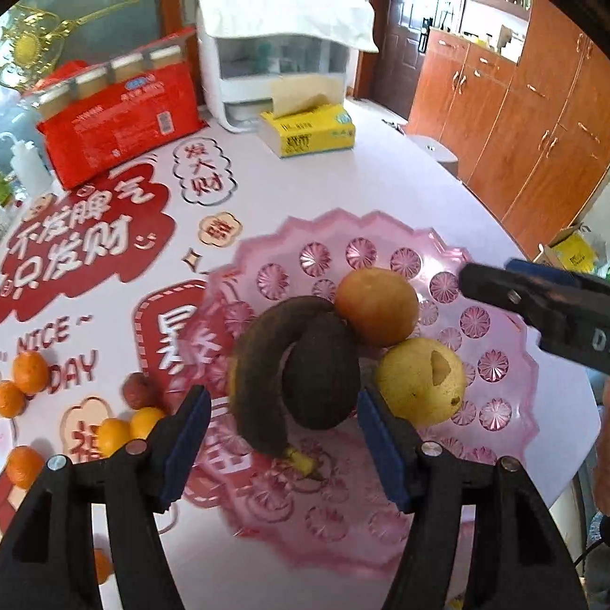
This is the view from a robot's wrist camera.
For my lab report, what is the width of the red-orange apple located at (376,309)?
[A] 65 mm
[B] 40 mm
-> A
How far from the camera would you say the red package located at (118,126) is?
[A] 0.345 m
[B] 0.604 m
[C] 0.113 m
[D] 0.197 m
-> A
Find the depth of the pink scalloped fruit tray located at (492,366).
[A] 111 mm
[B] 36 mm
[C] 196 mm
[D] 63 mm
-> C
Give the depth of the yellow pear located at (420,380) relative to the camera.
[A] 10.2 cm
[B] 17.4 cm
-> B
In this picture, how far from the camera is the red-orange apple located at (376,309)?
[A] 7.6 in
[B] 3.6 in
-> A
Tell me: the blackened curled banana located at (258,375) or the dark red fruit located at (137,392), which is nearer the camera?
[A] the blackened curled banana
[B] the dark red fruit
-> A
